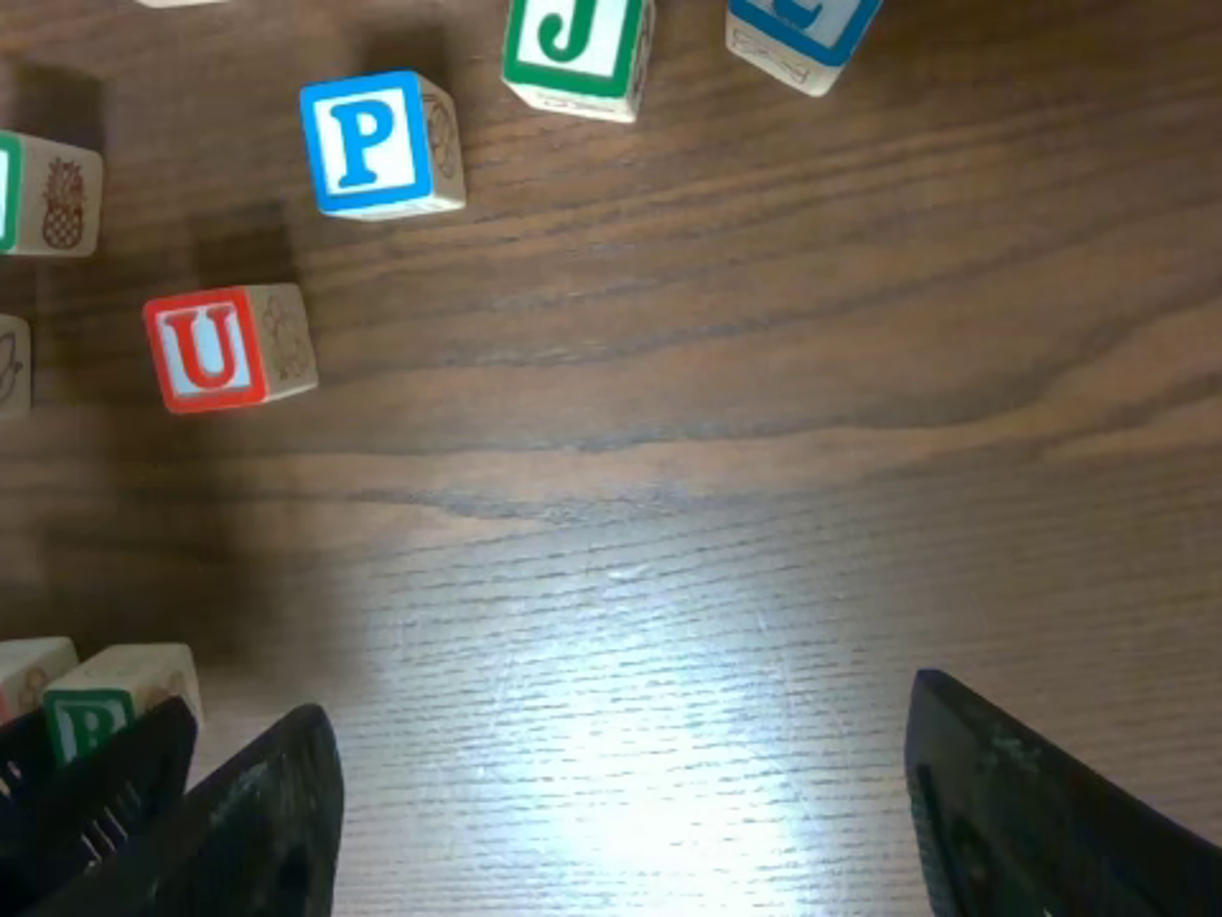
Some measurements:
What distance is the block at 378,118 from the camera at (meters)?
0.20 m

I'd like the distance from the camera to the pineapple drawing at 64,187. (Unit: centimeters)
23 cm

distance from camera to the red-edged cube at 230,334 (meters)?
0.21 m

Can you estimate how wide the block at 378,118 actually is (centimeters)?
4 cm

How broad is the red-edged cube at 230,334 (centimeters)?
4 cm

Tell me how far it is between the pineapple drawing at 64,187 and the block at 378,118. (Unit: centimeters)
10 cm

